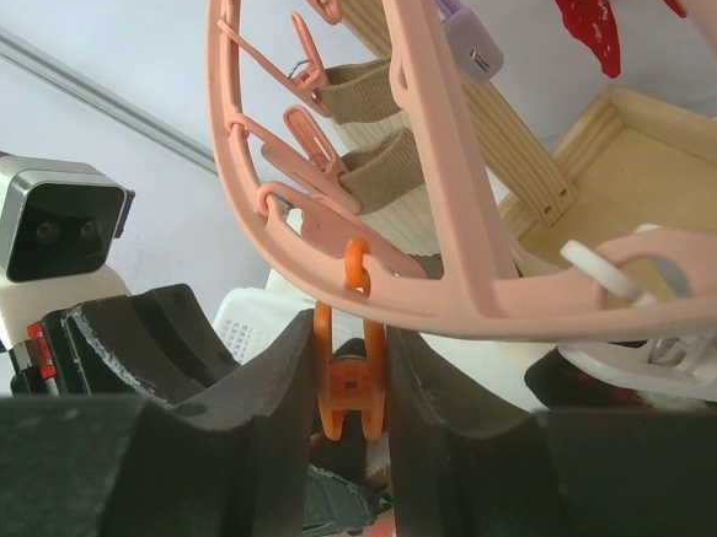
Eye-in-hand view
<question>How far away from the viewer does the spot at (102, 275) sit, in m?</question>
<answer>0.206</answer>
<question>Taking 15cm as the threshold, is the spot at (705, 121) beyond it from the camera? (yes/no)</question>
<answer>Yes</answer>
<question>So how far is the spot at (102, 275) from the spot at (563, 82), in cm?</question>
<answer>46.1</answer>
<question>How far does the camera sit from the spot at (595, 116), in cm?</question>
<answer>46.5</answer>
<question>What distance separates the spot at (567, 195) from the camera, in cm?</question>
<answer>48.3</answer>
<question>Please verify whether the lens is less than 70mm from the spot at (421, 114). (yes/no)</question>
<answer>No</answer>
